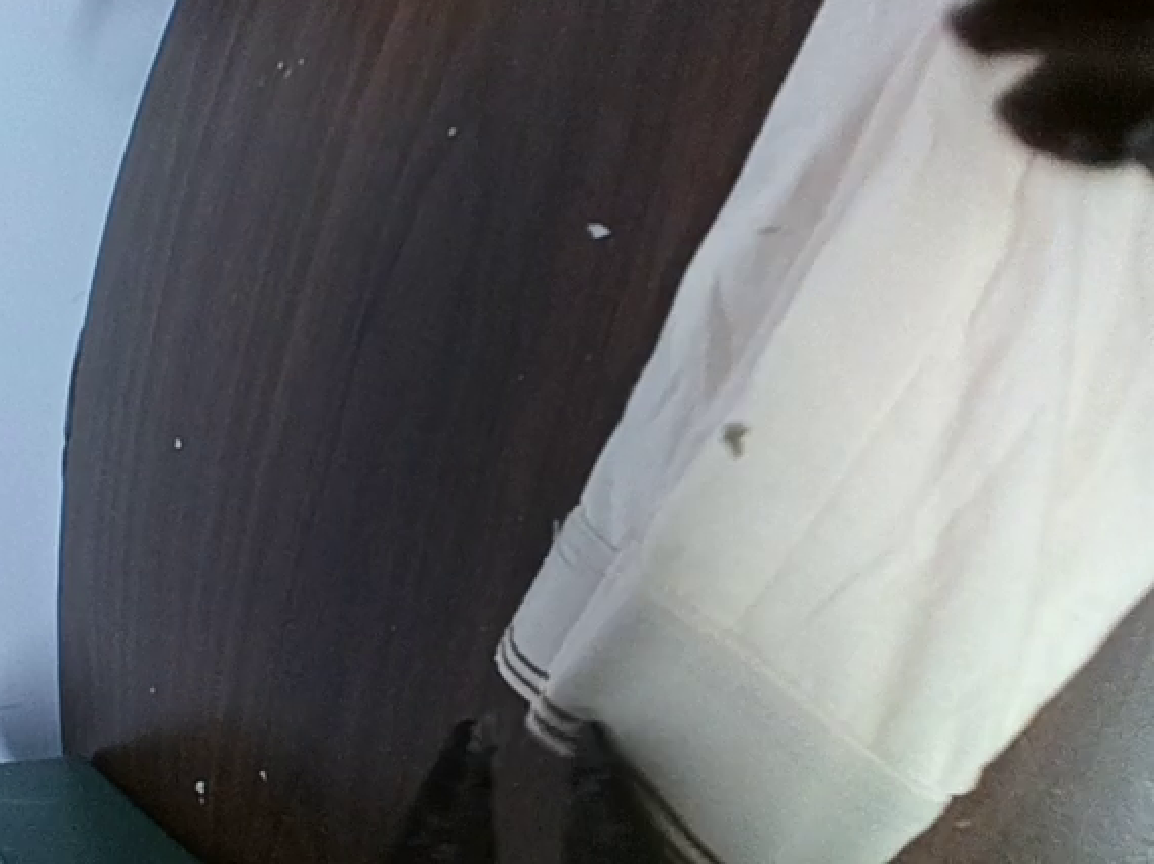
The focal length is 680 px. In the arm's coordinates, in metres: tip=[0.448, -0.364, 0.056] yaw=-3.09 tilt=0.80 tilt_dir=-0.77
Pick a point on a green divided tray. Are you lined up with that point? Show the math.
Green divided tray: pixel (35, 812)
Going straight down, the gripper lands at: (642, 691)
Gap right in the image ≈ -0.257 m
Gap up in the image ≈ -0.118 m
Image right, in the arm's axes = (cos(yaw), sin(yaw)) = (cos(-3.09), sin(-3.09)) = (-0.999, -0.052)
Image up, in the arm's axes = (-sin(yaw), cos(yaw)) = (0.052, -0.999)
Move = gap right · image right + gap up · image up = -0.257 · (-0.999, -0.052) + (-0.118) · (0.052, -0.999) = (0.251, 0.131) m
Goal = tip + move = (0.448, -0.364) + (0.251, 0.131) = (0.699, -0.233) m
Distance to move = √(0.251² + 0.131²) = 0.283 m
Lined up (within 0.02 m)? 0.283 ≥ 0.02, so no
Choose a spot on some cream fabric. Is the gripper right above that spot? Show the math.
Cream fabric: pixel (814, 612)
Going straight down, the gripper lands at: (642, 691)
Gap right in the image ≈ 0.033 m
Gap up in the image ≈ 0.018 m
Image right, in the arm's axes = (cos(yaw), sin(yaw)) = (cos(-3.09), sin(-3.09)) = (-0.999, -0.052)
Image up, in the arm's axes = (-sin(yaw), cos(yaw)) = (0.052, -0.999)
Move = gap right · image right + gap up · image up = 0.033 · (-0.999, -0.052) + 0.018 · (0.052, -0.999) = (-0.032, -0.020) m
Goal = tip + move = (0.448, -0.364) + (-0.032, -0.020) = (0.416, -0.384) m
Distance to move = √((-0.032)² + (-0.020)²) = 0.038 m
Lined up (within 0.02 m)? 0.038 ≥ 0.02, so no
